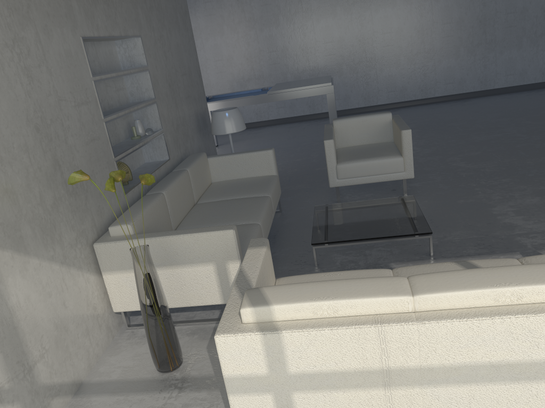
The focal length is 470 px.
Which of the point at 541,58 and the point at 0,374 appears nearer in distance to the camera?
the point at 0,374

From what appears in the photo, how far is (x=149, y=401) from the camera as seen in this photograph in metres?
2.19

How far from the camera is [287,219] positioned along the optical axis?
4.13 m

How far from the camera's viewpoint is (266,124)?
29.1 ft

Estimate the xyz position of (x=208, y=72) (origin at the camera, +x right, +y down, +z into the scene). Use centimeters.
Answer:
(-117, -242, 868)

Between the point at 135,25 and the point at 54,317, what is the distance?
2297mm

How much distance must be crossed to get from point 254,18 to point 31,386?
7463mm

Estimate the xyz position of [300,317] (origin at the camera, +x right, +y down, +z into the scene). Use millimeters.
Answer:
(93, 380, 1573)

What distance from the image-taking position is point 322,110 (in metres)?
8.67

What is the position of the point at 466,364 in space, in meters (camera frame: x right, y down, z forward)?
(0.61, 0.51, 1.49)

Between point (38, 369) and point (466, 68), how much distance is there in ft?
26.6

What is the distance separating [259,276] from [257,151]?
233 cm

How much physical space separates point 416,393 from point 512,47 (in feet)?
26.4

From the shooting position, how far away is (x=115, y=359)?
8.34ft

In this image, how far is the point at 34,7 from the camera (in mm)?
2348

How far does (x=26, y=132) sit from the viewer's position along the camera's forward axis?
7.17ft

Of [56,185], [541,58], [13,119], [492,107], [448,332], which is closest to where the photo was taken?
[448,332]

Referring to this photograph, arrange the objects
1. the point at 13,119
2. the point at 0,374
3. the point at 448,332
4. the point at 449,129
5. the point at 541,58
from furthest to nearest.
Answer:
the point at 541,58
the point at 449,129
the point at 13,119
the point at 0,374
the point at 448,332

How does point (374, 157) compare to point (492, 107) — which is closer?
point (374, 157)

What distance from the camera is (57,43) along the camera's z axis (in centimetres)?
251

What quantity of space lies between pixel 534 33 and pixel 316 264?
275 inches

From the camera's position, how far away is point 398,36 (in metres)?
8.10
